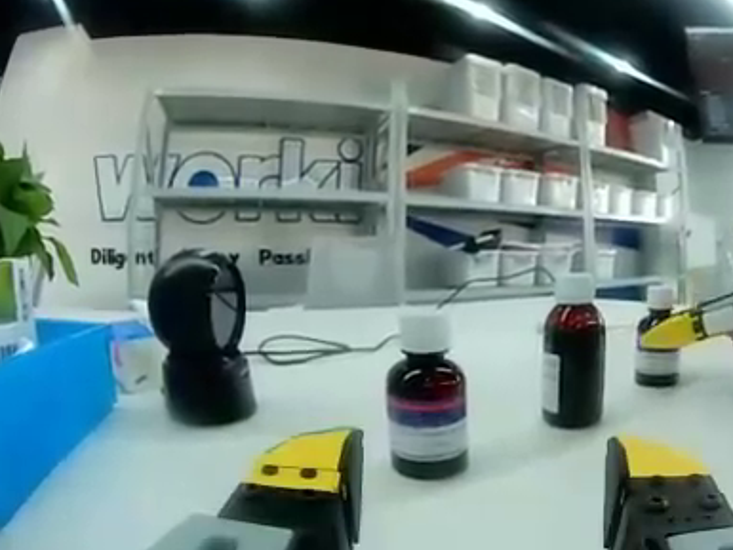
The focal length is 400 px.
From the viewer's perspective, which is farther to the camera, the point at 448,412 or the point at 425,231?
the point at 425,231

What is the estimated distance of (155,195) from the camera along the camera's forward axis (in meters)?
2.029

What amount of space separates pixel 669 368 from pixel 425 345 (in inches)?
10.71

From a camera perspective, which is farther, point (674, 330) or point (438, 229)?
point (438, 229)

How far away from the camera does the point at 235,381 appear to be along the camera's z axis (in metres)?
0.322

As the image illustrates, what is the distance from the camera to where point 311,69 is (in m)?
2.515

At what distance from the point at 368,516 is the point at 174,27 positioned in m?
2.914

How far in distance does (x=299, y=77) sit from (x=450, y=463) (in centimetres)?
274.2

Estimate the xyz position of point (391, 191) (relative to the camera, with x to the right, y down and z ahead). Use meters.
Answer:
(0.122, -0.443, 2.122)

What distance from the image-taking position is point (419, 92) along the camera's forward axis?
266.4 cm

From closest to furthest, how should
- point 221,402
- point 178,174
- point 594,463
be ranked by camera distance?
1. point 594,463
2. point 221,402
3. point 178,174

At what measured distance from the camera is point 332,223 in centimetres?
250.7

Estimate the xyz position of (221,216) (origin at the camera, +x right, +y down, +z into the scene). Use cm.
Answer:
(-88.3, -34.5, 230.8)

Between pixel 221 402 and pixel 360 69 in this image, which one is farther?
pixel 360 69

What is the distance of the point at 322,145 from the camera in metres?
2.486

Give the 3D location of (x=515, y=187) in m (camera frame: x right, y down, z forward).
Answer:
(0.910, -0.557, 2.364)

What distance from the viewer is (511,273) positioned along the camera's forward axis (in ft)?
7.463

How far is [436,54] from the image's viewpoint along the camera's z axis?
2590 millimetres

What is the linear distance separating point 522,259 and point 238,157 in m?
1.847

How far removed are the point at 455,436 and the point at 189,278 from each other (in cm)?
23.1

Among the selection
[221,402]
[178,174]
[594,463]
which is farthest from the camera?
[178,174]

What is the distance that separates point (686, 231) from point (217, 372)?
3.758m

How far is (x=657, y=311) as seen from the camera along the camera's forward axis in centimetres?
31.3
